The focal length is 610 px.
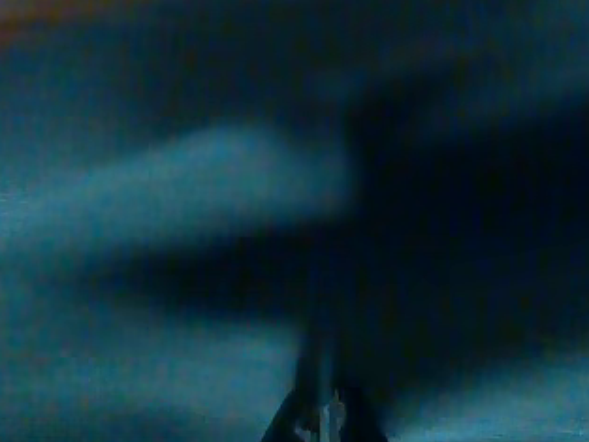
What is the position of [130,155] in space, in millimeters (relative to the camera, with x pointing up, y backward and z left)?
(9, -87, 23)

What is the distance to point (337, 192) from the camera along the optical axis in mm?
87

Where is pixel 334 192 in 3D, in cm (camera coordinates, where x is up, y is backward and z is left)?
(0.4, -8.7, -0.6)

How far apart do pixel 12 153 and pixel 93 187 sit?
0.040 feet

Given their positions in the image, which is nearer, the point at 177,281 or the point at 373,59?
the point at 373,59

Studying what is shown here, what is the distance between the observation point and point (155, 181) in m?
0.089

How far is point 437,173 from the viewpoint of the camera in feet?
0.278

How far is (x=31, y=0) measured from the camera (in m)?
0.078

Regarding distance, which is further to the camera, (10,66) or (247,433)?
(247,433)

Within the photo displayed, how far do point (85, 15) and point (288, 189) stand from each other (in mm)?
35

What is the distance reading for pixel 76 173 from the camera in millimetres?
89

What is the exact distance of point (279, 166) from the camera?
0.086 m

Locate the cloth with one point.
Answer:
(10, 345)

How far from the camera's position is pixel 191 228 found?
0.092 meters

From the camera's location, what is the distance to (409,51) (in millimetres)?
76

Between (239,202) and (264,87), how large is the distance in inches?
0.71

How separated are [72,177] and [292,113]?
3.4 cm

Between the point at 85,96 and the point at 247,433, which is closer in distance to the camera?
the point at 85,96
